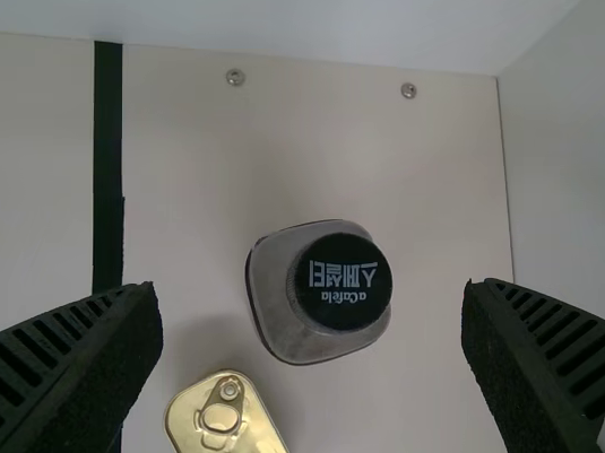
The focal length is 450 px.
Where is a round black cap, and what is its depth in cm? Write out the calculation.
Position in the image: (340, 276)
Edge pixels: (294, 281), (391, 281)
Size in the image = 391 - 294 = 97 px
Actual size: about 3.8 cm
Depth = focal length * actual size / size in the image = 450 * 3.8 / 97 = 17.6 cm
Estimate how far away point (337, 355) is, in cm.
20.9
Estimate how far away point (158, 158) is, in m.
0.318
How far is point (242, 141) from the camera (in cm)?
33.3
